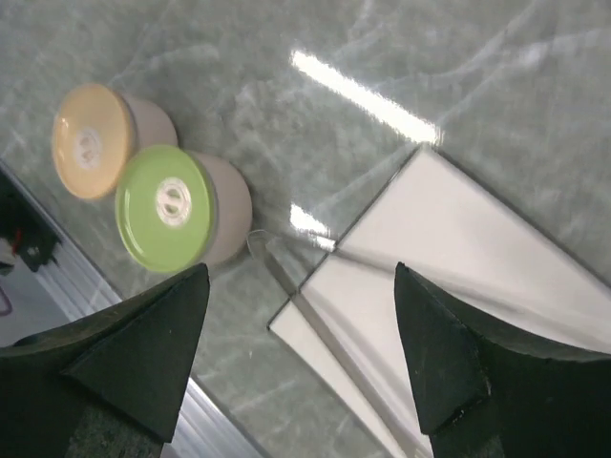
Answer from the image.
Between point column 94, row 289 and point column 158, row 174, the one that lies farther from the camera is point column 94, row 289.
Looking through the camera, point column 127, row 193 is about 35.4 centimetres away.
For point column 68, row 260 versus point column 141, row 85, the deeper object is point column 68, row 260.
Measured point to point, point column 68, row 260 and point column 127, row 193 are 23.6 centimetres apart.
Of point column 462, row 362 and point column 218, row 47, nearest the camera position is point column 462, row 362.
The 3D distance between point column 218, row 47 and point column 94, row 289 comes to 34.3 centimetres.
